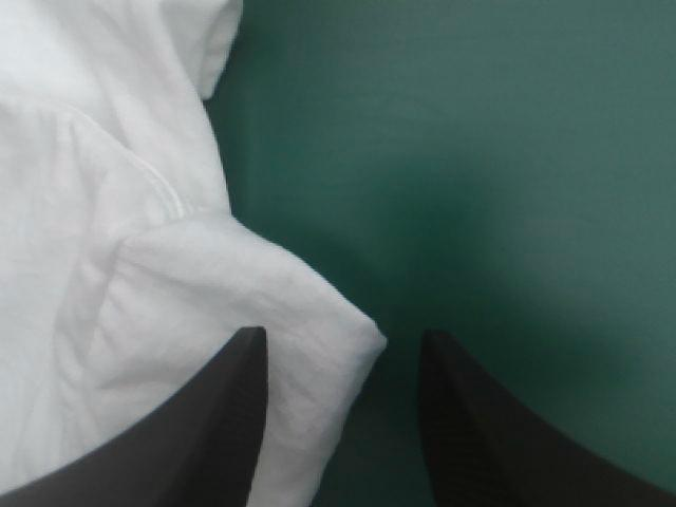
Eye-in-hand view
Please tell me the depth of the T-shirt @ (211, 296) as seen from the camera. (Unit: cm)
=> Estimated at 12.5 cm.
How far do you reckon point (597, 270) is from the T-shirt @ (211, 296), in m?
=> About 0.095 m.
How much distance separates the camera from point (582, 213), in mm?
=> Estimated at 131 mm.
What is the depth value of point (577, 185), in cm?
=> The camera is 13.1 cm from point (577, 185).
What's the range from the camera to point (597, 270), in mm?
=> The depth is 131 mm.
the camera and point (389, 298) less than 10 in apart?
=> yes
